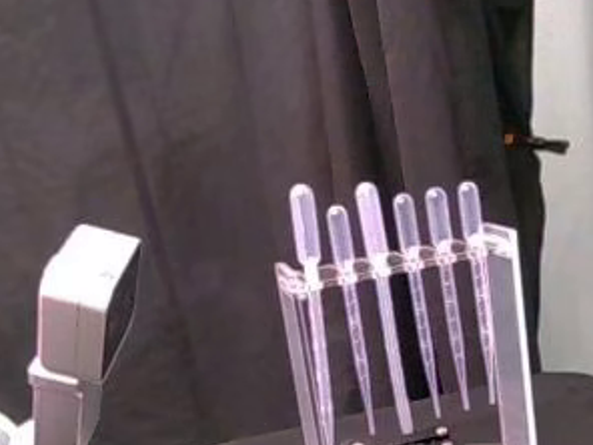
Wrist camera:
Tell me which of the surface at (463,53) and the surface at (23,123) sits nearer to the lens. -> The surface at (463,53)
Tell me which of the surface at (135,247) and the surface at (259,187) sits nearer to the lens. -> The surface at (135,247)
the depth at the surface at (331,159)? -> 106.2 cm
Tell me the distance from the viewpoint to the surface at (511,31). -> 111.9 cm
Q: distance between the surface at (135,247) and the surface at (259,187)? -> 91.8 cm
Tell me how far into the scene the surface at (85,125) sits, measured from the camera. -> 120.9 cm
